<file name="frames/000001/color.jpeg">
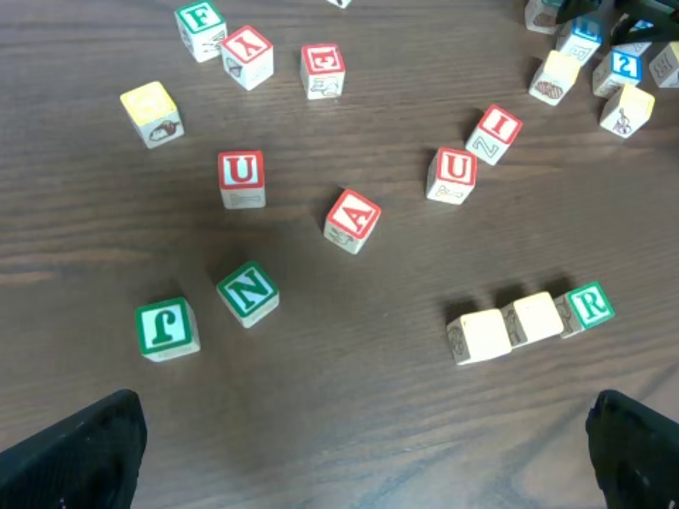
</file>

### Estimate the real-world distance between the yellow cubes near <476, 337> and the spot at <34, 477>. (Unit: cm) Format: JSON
{"result_cm": 26.5}

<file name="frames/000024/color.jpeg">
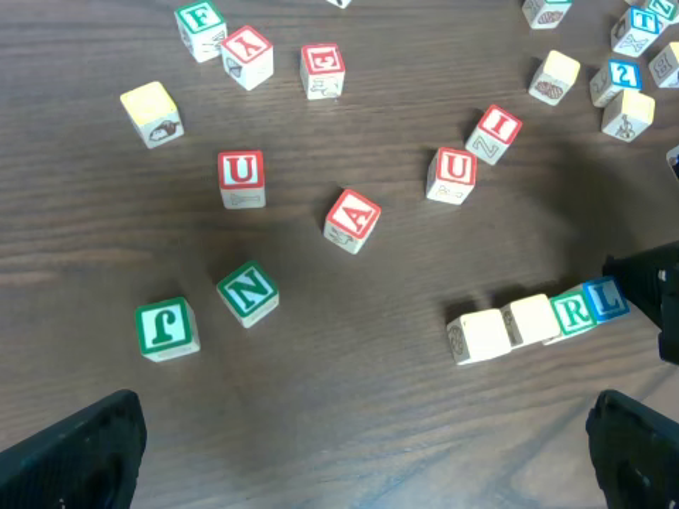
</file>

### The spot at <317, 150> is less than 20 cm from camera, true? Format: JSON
{"result": false}

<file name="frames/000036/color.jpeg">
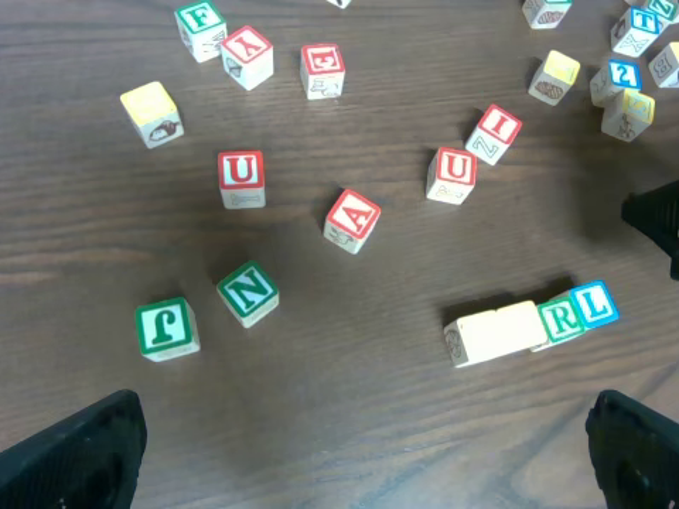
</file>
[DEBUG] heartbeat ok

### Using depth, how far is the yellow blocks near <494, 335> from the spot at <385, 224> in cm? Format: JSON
{"result_cm": 11.5}

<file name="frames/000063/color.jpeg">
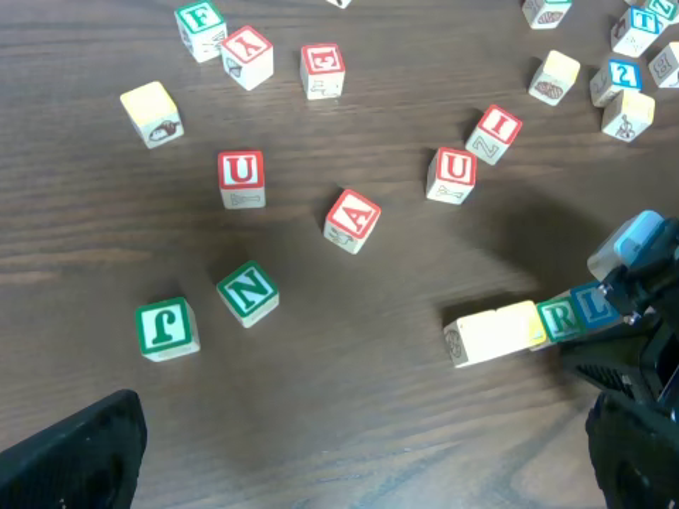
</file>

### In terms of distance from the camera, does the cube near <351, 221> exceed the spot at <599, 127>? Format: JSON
{"result": false}

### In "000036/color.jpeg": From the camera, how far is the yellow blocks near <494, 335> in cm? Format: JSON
{"result_cm": 29.9}

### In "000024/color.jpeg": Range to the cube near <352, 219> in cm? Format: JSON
{"result_cm": 31.5}

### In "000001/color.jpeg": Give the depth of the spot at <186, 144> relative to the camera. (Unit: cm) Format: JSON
{"result_cm": 35.6}

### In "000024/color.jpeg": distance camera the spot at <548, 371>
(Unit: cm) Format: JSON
{"result_cm": 32.6}

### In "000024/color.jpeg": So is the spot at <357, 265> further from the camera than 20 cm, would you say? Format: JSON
{"result": true}

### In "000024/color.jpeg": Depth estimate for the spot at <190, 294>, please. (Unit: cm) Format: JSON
{"result_cm": 31.6}

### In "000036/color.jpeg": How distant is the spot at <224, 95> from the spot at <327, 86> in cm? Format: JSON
{"result_cm": 8.4}

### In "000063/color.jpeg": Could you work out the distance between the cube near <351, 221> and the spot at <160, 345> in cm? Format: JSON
{"result_cm": 14.2}

